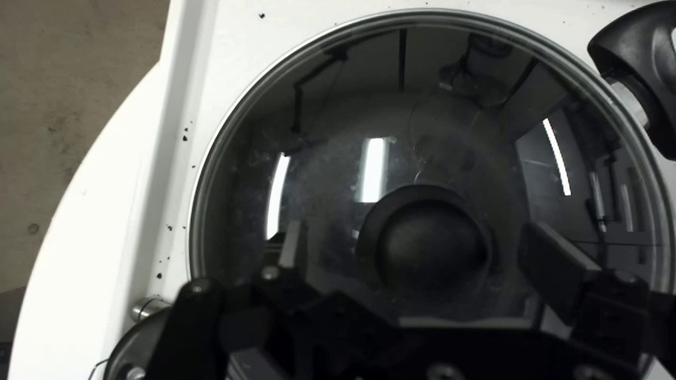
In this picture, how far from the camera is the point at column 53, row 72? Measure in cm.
about 116.7 cm
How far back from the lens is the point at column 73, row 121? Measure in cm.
about 116.2 cm
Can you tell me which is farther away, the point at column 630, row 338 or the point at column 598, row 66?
the point at column 598, row 66
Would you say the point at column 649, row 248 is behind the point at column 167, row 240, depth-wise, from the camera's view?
no
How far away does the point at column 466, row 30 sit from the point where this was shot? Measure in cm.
about 21.4 cm
